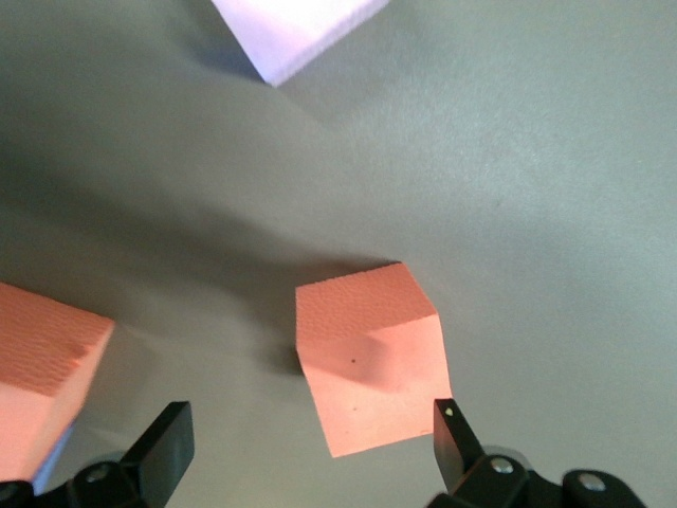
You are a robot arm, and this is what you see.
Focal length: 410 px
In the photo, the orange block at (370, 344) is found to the right of the gripper.
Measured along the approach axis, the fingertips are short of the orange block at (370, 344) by 0.3 in.
